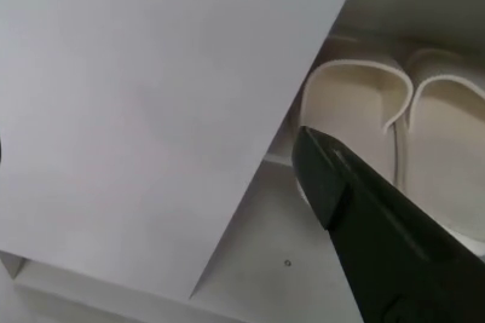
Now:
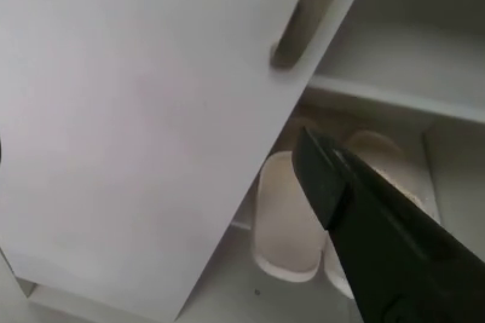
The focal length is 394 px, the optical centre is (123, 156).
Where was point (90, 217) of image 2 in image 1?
[78, 135]
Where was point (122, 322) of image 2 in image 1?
[126, 305]
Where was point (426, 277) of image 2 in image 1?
on the gripper
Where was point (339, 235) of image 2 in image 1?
on the gripper
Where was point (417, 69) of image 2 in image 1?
out of view
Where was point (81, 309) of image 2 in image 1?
[77, 291]
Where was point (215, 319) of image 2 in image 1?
[238, 295]
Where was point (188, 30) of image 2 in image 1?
out of view
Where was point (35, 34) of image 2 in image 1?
out of view
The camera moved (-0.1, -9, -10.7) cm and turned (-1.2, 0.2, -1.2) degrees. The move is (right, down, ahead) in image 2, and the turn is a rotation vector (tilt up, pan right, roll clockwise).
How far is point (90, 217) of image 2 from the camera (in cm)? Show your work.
Match in image 1: (78, 135)
Lens distortion: small
Corrected for the turn = (78, 135) rotated by (1.2, -0.2, 1.2) degrees = (77, 126)
Shift in y = 126 - 217 = -91 px
Pixels from centre = 126 - 156 = -30 px
Depth = (focal length * move down - pixels from centre * move ahead) / shift = (394 * (-9) - (-30) * (-10.7)) / (-91) = (-3546 - 321) / (-91) = -3867 / (-91) = 42.5 cm
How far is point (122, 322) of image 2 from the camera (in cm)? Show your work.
Match in image 1: (126, 305)
Lens distortion: small
Corrected for the turn = (126, 305) rotated by (1.2, -0.2, 1.2) degrees = (122, 296)
Shift in y = 296 - 322 = -26 px
Pixels from centre = 296 - 156 = 140 px
Depth = (focal length * move down - pixels from centre * move ahead) / shift = (394 * (-9) - 140 * (-10.7)) / (-26) = (-3546 - (-1498)) / (-26) = -2048 / (-26) = 78.8 cm
